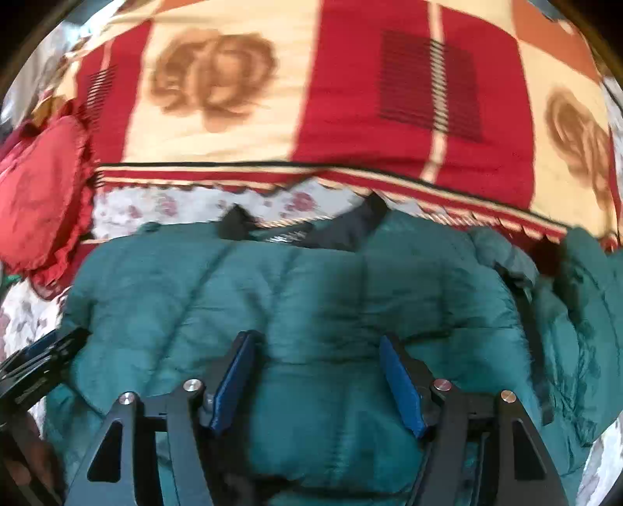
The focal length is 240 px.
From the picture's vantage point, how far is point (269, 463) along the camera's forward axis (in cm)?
7.8

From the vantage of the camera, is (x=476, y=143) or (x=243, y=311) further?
(x=476, y=143)

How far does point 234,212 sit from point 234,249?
8.4cm

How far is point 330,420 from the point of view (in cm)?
9.2

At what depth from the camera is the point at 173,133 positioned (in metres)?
0.23

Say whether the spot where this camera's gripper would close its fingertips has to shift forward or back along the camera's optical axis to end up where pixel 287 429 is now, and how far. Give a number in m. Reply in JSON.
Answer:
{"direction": "back", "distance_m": 0.041}

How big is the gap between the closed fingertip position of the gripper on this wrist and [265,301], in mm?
37

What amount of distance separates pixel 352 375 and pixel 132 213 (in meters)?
0.38

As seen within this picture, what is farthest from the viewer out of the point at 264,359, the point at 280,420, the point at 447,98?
the point at 447,98

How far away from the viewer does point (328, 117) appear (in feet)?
0.66

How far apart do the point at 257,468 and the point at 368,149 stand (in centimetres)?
25.4

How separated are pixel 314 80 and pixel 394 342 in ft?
0.83

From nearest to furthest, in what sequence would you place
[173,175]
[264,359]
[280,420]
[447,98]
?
[280,420], [264,359], [447,98], [173,175]

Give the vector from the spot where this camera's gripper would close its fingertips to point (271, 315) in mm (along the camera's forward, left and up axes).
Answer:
(0, 24, 15)

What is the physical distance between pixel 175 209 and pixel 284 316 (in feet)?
0.82

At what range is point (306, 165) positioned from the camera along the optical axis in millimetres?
218

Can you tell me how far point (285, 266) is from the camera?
152 millimetres

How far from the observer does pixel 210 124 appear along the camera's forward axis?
220 mm

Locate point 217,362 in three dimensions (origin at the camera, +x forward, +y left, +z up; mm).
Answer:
(86, 38, -35)

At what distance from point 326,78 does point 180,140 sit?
18.8 centimetres

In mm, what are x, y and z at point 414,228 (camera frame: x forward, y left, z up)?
(196, -89, 42)

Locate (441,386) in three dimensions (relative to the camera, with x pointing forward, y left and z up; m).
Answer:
(0.070, -0.045, -0.039)

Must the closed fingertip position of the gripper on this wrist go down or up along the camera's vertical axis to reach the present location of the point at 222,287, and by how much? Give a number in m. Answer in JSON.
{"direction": "up", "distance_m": 0.029}

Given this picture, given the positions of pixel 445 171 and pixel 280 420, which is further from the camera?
pixel 445 171

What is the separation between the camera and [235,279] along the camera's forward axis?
0.15 metres

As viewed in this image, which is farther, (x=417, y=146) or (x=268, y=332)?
(x=417, y=146)

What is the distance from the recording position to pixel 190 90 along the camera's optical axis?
205mm
